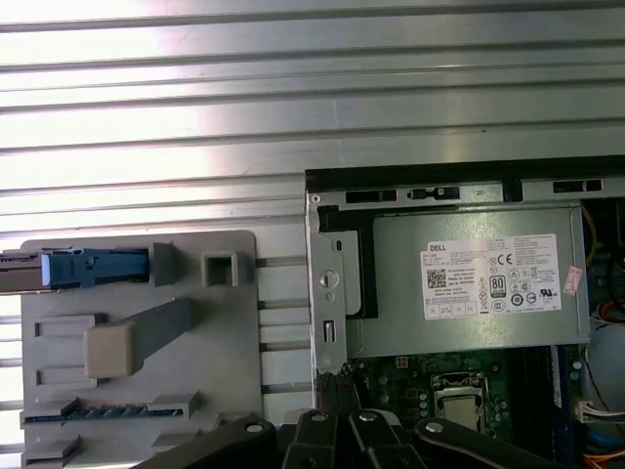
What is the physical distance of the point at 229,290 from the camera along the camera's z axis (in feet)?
1.18

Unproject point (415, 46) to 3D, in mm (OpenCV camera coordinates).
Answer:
(101, -188, 375)

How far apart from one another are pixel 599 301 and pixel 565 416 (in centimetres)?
10.4

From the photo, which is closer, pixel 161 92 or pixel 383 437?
pixel 383 437

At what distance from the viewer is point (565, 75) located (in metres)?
0.38

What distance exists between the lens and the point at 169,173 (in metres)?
0.37

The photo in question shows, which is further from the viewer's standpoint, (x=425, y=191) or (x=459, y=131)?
(x=459, y=131)

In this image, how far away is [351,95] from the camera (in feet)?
1.22

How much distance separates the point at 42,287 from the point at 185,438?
204mm

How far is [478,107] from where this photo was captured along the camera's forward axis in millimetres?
375

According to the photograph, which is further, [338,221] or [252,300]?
[252,300]

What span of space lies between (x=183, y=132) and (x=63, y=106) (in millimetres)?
118

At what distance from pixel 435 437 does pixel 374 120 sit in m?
0.32

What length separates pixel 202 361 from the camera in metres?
0.36

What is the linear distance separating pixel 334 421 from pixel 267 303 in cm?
26.3

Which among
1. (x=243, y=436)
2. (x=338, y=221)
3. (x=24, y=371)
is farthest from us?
(x=24, y=371)

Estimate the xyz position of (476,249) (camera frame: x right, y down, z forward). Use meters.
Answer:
(0.090, 0.006, 0.212)

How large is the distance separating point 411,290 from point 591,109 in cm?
31.8

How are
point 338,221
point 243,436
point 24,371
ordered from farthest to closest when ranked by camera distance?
point 24,371 > point 338,221 > point 243,436

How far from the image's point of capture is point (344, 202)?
0.20 metres

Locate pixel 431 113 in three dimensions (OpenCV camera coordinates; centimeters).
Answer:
(11.5, -12.2, 37.4)

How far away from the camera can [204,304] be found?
0.36 metres

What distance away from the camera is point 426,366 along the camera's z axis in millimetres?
349
